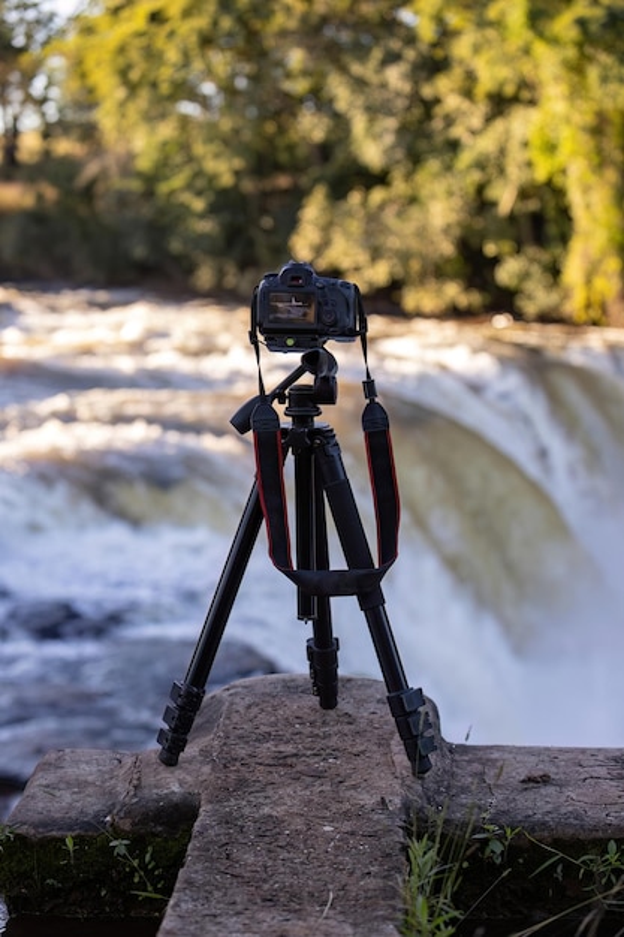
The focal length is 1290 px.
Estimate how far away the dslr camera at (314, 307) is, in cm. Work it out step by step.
Endpoints: (253, 311), (362, 311)
Actual size ≈ 20.4 cm
Size in the image = 362 - 253 = 109 px
Distance = focal length · actual size / size in the image = 1290 · 20.4 / 109 = 241.4 cm
